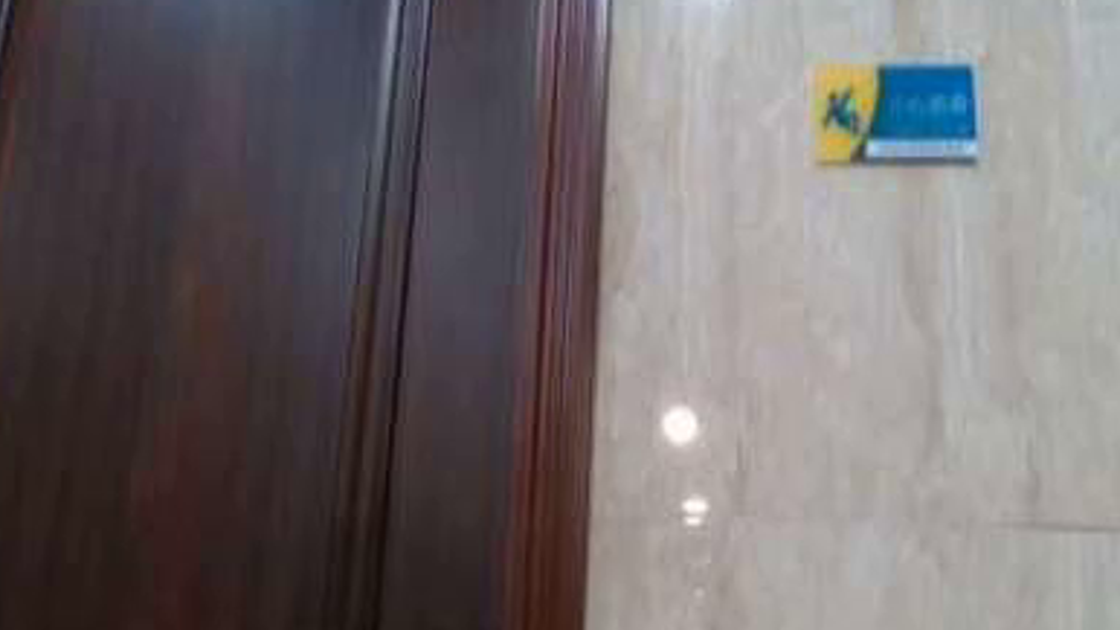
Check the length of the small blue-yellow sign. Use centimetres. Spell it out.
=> thirteen centimetres
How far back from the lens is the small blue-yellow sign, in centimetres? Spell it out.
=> seventy-five centimetres
